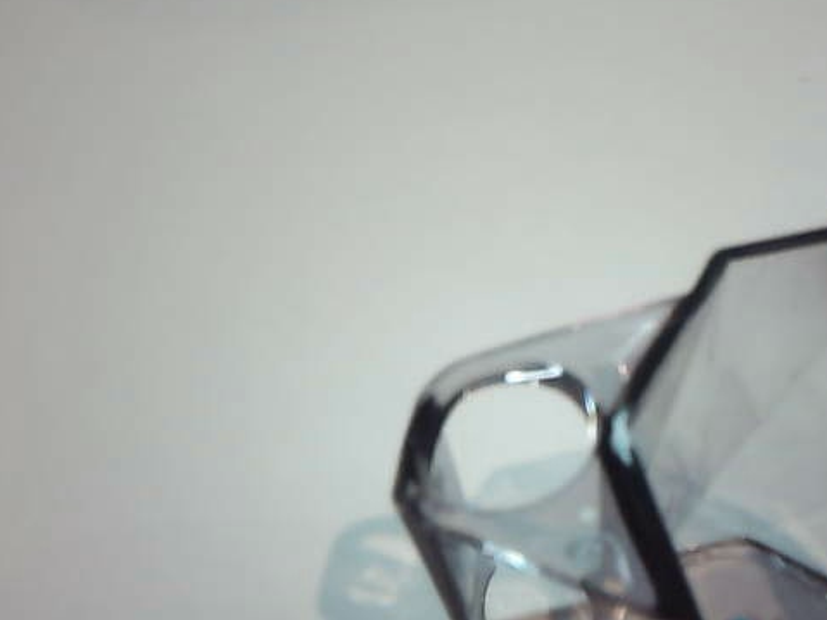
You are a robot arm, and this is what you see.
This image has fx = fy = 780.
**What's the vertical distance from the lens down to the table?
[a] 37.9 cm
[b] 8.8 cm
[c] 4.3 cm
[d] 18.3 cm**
[d] 18.3 cm

